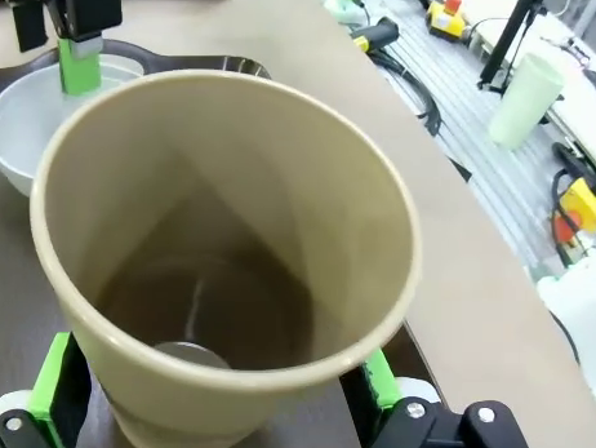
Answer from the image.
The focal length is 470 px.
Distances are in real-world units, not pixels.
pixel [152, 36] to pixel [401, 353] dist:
371 mm.
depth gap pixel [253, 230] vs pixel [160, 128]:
29 mm.
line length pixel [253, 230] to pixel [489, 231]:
297 mm.
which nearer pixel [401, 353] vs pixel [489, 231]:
Pixel [401, 353].
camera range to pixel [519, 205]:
664 mm.
